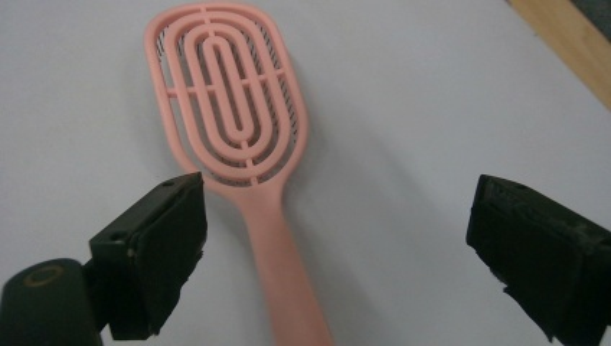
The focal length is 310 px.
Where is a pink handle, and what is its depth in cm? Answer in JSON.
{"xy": [300, 327], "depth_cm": 14.9}
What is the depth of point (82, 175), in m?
0.17
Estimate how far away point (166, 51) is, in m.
0.16
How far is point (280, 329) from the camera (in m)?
0.15
